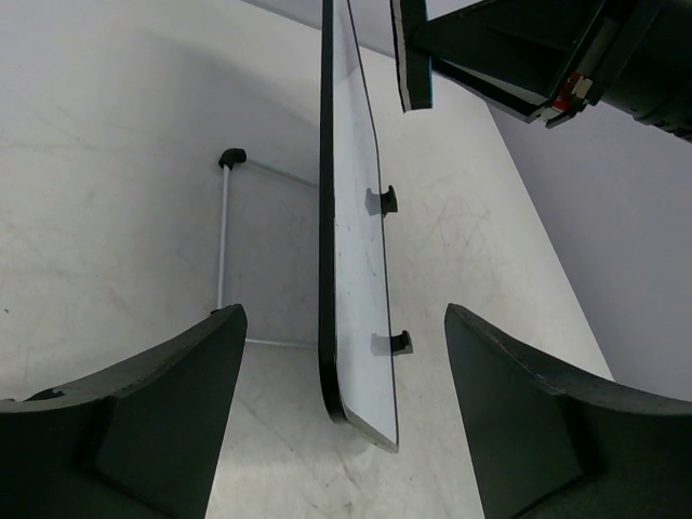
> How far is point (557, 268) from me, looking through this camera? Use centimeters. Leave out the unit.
75
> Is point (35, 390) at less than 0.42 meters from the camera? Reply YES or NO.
YES
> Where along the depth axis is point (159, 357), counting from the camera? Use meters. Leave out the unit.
0.10
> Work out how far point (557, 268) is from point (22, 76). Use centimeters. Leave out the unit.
76
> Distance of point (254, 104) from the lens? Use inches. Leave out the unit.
15
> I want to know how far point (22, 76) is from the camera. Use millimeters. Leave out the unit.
255
